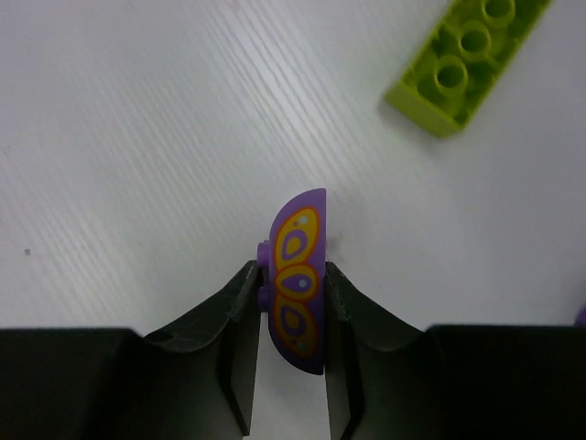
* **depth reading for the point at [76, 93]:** 15 centimetres
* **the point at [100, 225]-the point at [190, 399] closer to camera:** the point at [190, 399]
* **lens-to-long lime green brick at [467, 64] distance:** 14 centimetres
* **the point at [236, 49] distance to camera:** 15 centimetres
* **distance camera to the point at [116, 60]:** 15 centimetres
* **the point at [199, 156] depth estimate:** 15 centimetres
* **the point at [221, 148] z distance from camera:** 15 centimetres
